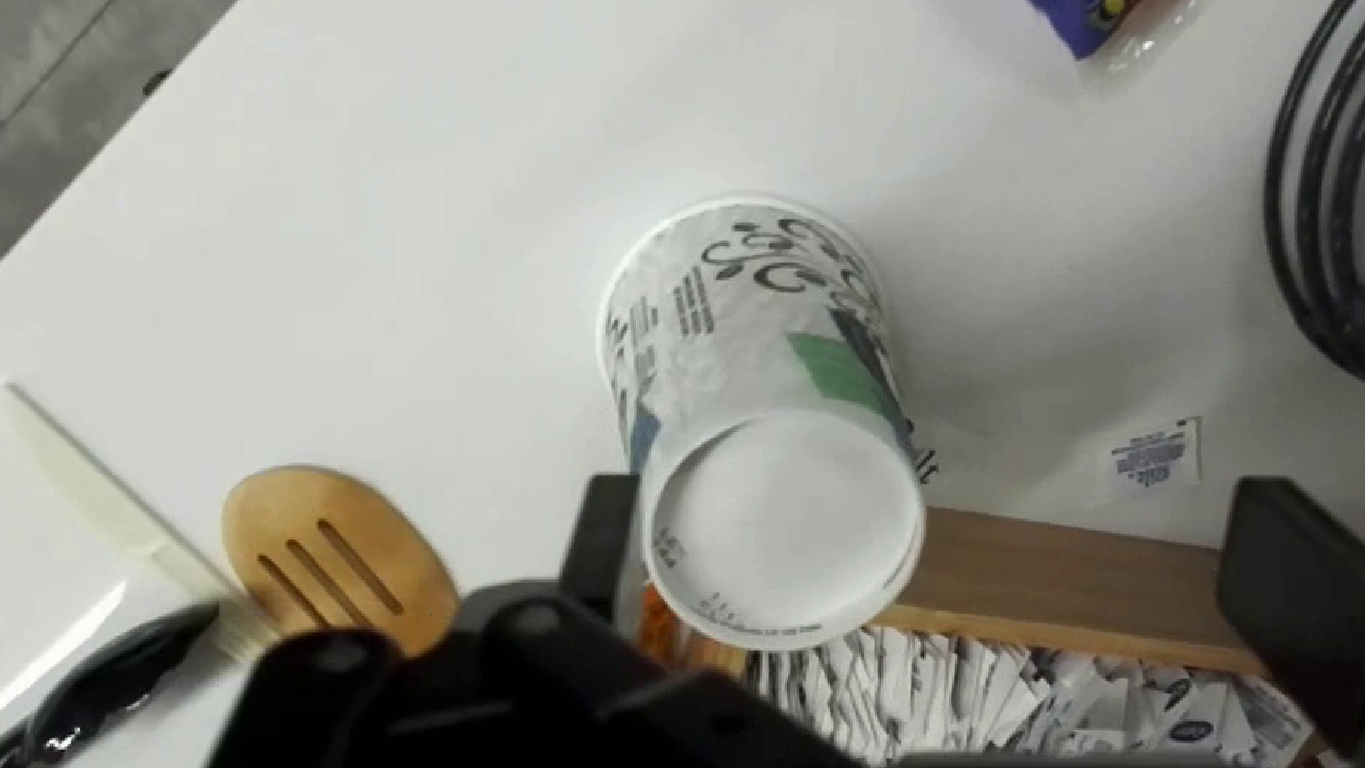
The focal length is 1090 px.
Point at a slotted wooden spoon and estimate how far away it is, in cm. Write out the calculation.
Position in the image: (337, 567)
Edge pixels: (223, 537), (448, 575)
Span in pixels = √((448 - 223)² + (575 - 537)²) = 228 px
Physical span ≈ 7.1 cm
Depth = focal length · physical span / span in pixels = 1090 · 7.1 / 228 = 33.9 cm
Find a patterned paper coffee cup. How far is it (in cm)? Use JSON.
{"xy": [746, 349], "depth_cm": 24.3}
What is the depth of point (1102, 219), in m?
0.321
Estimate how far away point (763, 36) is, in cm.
29.2
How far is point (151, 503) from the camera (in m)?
0.340
